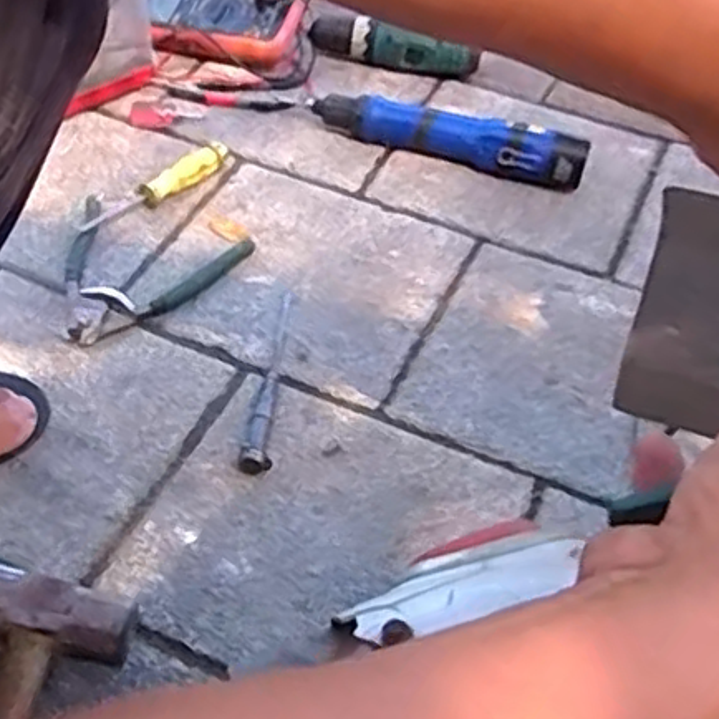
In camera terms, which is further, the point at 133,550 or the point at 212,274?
the point at 212,274

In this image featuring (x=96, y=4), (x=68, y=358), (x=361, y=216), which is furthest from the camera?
(x=361, y=216)

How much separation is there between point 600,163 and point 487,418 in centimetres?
38.3

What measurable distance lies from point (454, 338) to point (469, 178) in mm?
225

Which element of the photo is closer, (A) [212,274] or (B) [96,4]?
(B) [96,4]

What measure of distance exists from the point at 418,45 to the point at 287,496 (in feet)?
1.938

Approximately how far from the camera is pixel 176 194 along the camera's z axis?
2.896 feet

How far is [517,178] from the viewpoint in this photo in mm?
945

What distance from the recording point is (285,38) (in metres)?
1.047

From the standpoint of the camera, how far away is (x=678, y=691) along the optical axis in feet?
0.731

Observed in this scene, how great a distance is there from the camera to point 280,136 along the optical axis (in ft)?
3.158

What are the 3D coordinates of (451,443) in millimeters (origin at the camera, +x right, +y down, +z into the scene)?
(70, 65, 723)

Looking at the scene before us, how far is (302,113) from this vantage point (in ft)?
3.237

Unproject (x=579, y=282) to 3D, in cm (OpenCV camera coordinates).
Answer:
(19.3, -6.7, 86.2)

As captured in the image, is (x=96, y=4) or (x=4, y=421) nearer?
(x=96, y=4)

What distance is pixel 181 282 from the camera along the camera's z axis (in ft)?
2.672

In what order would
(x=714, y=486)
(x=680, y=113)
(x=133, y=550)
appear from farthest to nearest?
(x=133, y=550)
(x=680, y=113)
(x=714, y=486)

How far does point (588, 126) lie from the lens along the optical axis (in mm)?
1037

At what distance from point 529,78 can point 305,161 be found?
273mm

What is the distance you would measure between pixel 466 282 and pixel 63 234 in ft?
1.185

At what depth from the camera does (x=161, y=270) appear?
819 mm

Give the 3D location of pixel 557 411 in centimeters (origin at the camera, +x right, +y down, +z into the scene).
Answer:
(15.7, 4.3, 76.3)

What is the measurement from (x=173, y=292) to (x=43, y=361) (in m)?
0.133
